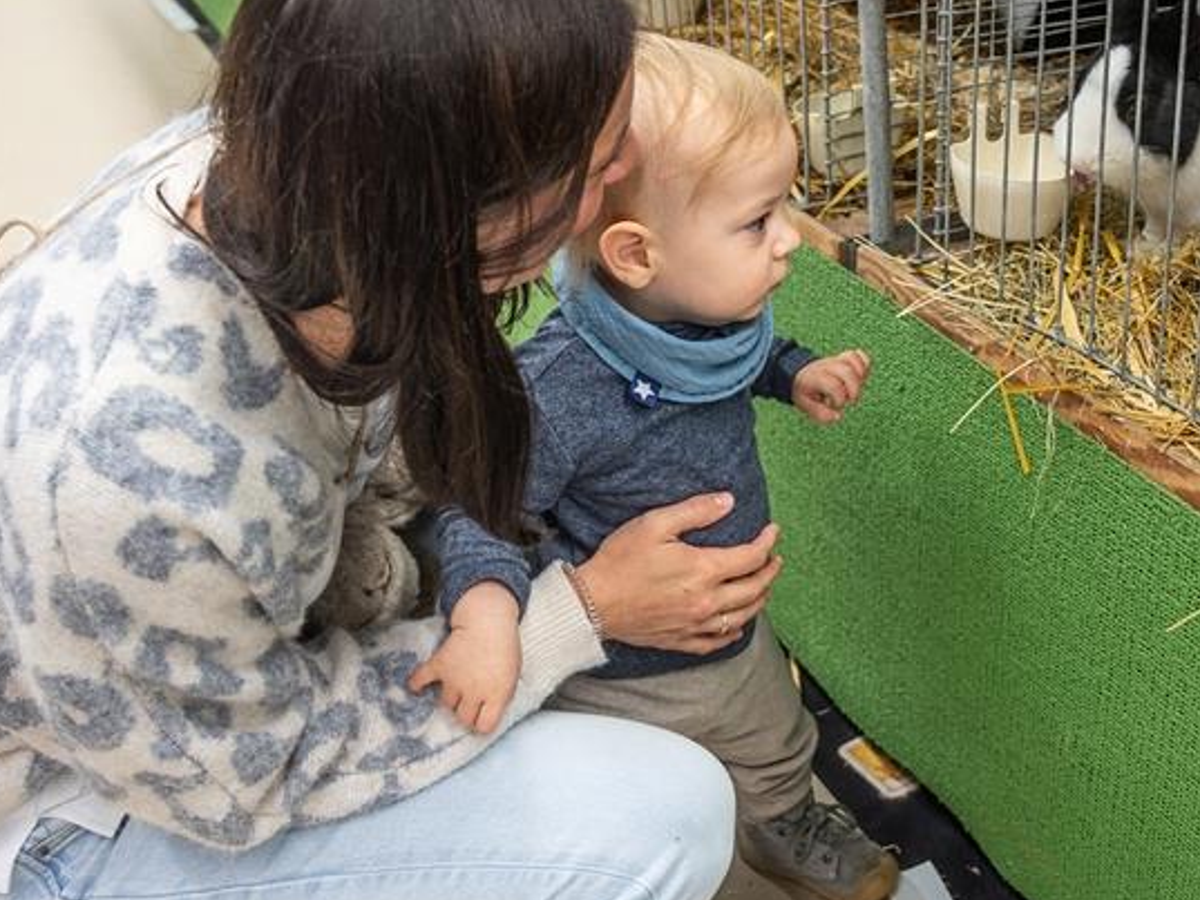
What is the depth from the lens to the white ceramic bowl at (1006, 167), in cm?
149.5
